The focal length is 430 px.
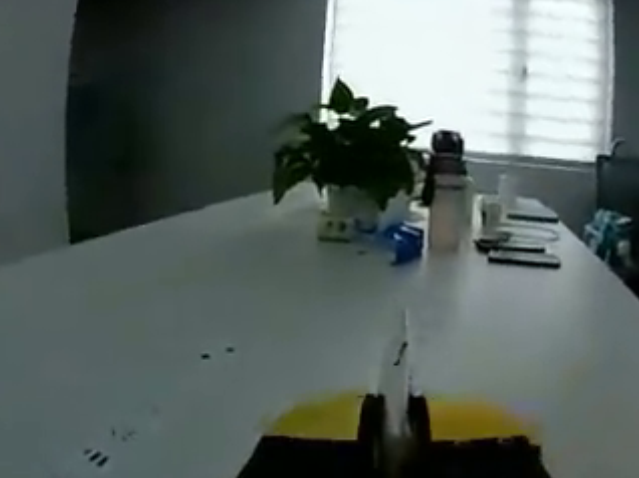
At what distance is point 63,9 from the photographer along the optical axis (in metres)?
2.01

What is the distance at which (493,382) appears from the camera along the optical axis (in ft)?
1.37

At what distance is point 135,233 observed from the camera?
1.02 metres

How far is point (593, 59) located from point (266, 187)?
2.15m

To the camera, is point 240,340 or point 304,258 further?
point 304,258

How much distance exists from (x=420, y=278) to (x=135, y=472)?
58.8 centimetres

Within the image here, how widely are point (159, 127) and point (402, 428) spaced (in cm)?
300.9

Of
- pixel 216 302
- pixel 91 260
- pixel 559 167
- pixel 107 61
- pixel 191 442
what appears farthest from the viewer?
pixel 107 61

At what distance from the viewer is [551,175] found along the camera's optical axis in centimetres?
211.5

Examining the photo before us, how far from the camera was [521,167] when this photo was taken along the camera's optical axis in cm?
216.3

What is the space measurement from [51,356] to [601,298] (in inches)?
32.77

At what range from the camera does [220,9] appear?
248.0 centimetres

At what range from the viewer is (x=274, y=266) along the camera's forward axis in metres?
0.81

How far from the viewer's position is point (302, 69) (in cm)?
240.1

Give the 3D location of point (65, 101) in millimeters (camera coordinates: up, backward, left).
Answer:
(809, -2251, 1651)

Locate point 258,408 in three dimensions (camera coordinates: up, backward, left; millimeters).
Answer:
(-164, -388, 63)

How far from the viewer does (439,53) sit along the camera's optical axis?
7.270 ft

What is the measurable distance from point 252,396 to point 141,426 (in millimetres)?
117

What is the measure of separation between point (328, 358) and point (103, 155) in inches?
121.94

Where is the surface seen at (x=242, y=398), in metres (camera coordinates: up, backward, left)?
(-0.160, -0.402, 0.081)

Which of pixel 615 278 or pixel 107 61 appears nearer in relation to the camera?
pixel 615 278

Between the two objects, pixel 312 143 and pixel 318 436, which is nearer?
pixel 318 436

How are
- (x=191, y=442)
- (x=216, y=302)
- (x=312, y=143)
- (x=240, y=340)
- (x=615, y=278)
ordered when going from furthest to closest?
(x=312, y=143) → (x=615, y=278) → (x=216, y=302) → (x=240, y=340) → (x=191, y=442)
